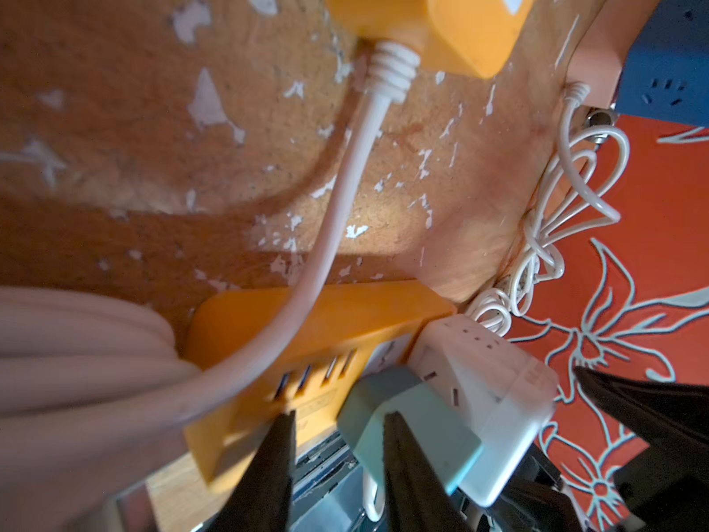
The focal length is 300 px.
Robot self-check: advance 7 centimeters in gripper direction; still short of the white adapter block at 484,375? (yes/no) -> No.
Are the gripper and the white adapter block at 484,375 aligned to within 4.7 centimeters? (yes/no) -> No.
